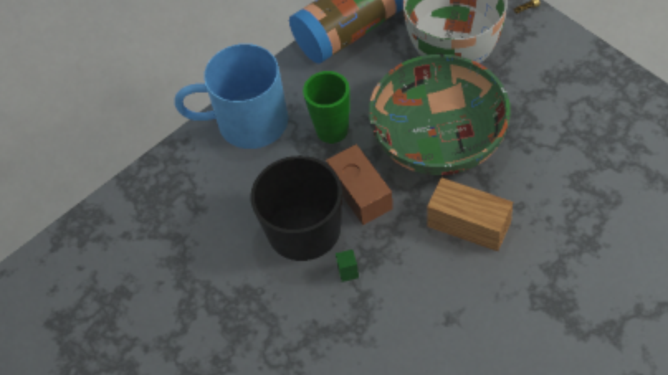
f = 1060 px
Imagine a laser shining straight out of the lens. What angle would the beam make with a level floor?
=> 57°.
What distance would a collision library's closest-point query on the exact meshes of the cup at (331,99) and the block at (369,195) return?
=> 32mm.
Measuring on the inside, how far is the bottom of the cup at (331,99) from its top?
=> 73mm.
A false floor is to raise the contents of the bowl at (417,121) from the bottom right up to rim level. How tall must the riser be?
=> 46mm.
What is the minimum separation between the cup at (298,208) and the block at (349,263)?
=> 18mm.
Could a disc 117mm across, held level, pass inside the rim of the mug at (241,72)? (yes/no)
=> No.
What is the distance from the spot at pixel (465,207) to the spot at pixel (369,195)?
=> 104mm.
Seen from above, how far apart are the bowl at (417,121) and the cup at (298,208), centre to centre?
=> 195mm.
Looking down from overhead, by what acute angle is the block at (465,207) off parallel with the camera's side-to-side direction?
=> 25°.
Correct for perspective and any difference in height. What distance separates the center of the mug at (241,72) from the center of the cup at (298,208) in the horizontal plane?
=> 164mm.
